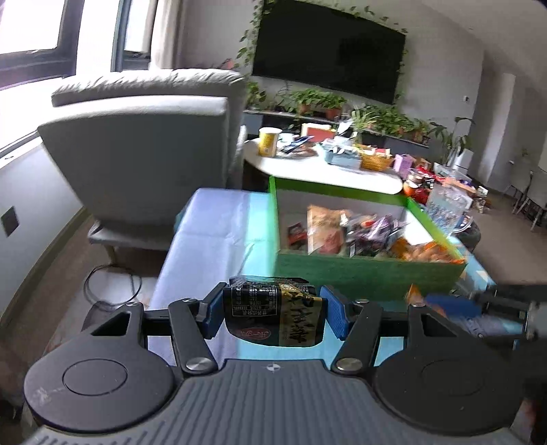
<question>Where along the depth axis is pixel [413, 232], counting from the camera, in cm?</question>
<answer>42.9</answer>
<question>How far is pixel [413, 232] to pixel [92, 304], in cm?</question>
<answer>103.0</answer>
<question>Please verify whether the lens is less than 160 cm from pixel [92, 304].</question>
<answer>yes</answer>
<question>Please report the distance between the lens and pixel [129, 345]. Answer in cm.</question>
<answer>6.2</answer>
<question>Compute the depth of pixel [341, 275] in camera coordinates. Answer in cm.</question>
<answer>27.8</answer>
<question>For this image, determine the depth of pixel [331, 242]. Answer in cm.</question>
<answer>32.3</answer>
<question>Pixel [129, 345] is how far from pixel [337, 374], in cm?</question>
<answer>6.0</answer>
